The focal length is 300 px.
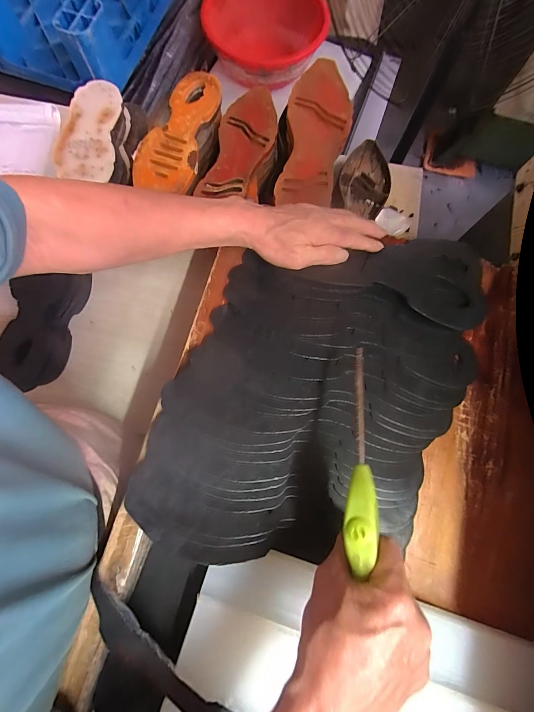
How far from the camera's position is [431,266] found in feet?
1.22

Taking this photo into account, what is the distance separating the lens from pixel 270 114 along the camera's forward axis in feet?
1.76

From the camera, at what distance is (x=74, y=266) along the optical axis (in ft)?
1.02

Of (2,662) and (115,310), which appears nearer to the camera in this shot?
(2,662)

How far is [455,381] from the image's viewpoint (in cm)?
35.0

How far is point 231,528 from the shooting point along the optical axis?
0.998ft

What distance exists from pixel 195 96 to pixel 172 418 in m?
0.58

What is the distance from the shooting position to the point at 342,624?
20.0 centimetres

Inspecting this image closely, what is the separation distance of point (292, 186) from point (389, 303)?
0.869 ft

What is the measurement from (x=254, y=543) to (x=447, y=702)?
21.7 cm

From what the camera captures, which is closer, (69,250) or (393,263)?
(69,250)

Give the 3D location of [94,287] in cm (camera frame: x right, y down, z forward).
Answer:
(-34.3, -13.5, 59.3)

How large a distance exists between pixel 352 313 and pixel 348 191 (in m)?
0.37

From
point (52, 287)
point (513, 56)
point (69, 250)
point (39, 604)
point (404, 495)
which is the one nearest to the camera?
point (39, 604)

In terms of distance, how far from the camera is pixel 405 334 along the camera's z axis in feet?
1.18

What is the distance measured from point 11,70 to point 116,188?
877 mm

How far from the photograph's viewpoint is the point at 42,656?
0.23 meters

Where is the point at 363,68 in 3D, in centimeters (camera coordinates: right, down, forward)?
(37.2, -110.2, 114.7)

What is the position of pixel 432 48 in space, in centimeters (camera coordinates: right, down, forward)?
(36.9, -68.4, 66.6)

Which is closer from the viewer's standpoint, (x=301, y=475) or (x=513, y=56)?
(x=301, y=475)

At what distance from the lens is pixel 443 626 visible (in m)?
0.28

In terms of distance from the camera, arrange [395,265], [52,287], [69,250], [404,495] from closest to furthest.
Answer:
1. [69,250]
2. [404,495]
3. [395,265]
4. [52,287]

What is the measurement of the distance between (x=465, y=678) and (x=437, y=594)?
61 millimetres
